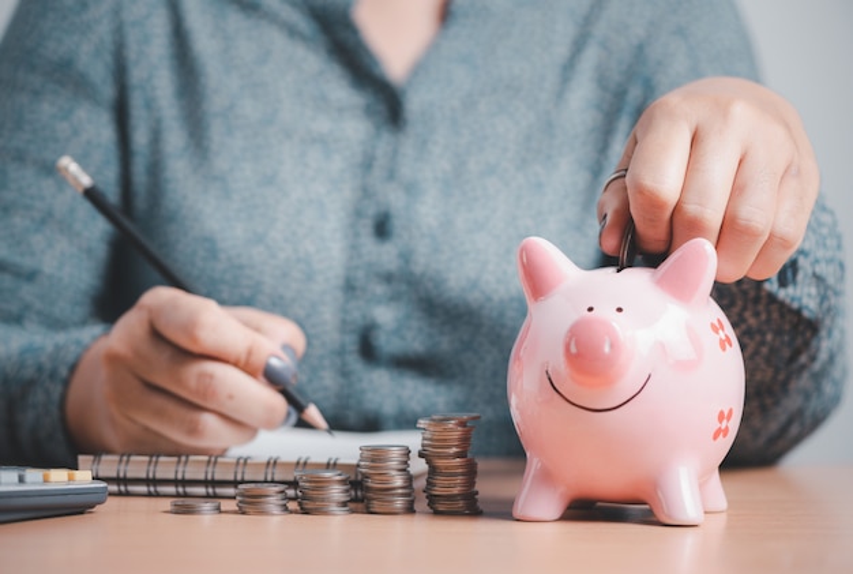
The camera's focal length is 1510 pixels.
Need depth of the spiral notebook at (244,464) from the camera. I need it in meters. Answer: ~0.707 meters
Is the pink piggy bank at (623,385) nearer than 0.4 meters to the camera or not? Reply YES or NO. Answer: NO
